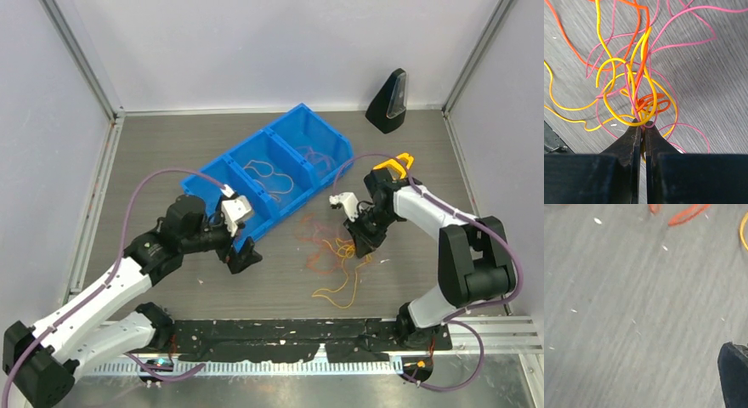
direct distance the surface at (x=579, y=312)–the surface at (x=671, y=343) - 7.9cm
depth of the surface at (x=671, y=343) - 32.2cm
the surface at (x=570, y=279) distance from lens - 31.8cm
the surface at (x=670, y=279) camera range - 33.3cm
the surface at (x=742, y=302) to the surface at (x=570, y=279) dist - 14.8cm
distance from camera to the surface at (x=742, y=302) - 34.0cm
